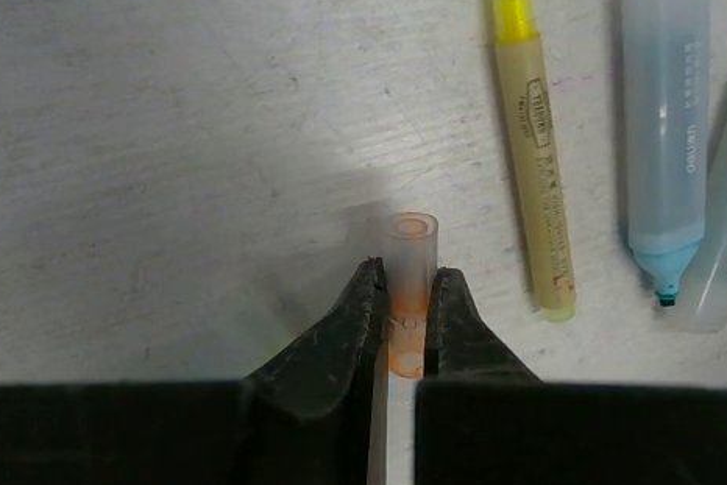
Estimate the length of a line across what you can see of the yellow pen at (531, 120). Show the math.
True span ≈ 1.1 cm
Opposite edges: (507, 124), (552, 118)
Span in the image = √((552 - 507)² + (124 - 118)²) = 45 px
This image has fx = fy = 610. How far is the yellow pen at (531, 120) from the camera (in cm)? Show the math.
Distance from the camera = focal length · true span / span in the image = 610 · 1.1 / 45 = 14.9 cm
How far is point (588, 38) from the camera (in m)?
0.157
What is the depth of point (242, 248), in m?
0.142
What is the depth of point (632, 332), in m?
0.202
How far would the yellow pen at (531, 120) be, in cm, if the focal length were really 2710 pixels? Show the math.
Distance from the camera = focal length · true span / span in the image = 2710 · 1.1 / 45 = 66.2 cm
